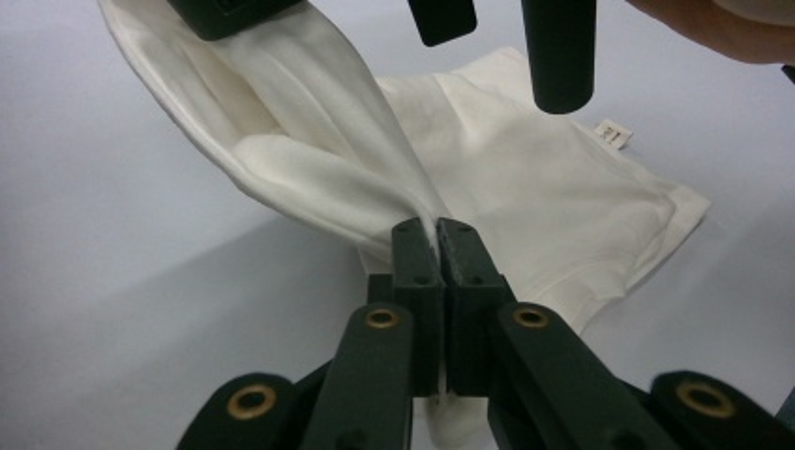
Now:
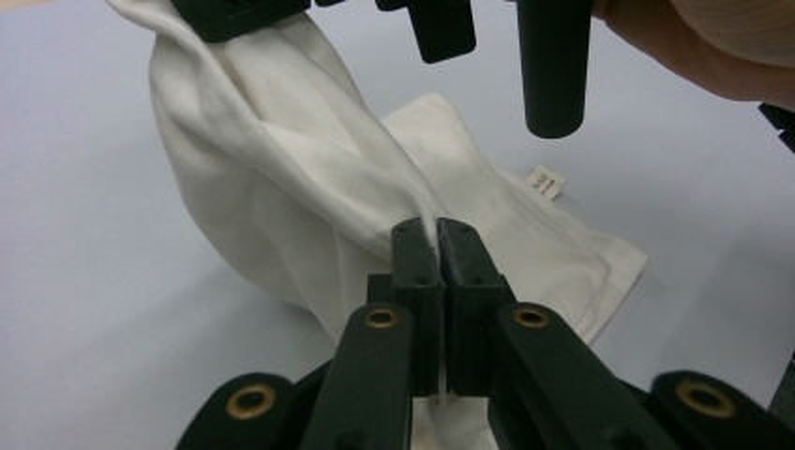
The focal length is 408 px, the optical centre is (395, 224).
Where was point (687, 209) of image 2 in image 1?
[751, 167]
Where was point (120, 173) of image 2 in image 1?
hidden
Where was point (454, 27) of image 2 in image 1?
moved
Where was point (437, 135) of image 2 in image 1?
[512, 85]
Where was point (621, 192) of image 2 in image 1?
[686, 148]
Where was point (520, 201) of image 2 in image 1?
[589, 147]
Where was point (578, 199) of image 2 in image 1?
[644, 151]
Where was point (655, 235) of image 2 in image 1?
[718, 187]
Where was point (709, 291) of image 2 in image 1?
[770, 240]
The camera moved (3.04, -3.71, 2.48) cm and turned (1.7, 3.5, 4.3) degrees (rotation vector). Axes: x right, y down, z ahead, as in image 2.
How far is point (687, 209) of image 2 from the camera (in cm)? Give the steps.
Match in image 1: (751, 167)
Lens distortion: small
Corrected for the turn = (751, 167) rotated by (-1.7, -3.5, -4.3) degrees = (703, 158)
Parallax in y = 158 - 209 = -51 px
Pixels from centre = 158 - 224 = -66 px
Depth = (focal length · move down - pixels from centre · move ahead) / parallax = (408 · (-3.71) - (-66) · 2.48) / (-51) = (-1513.68 - (-163.68)) / (-51) = -1350 / (-51) = 26.5 cm
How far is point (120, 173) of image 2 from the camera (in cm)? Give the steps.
Match in image 1: hidden, so can't triangulate
Depth ≈ 22.1 cm
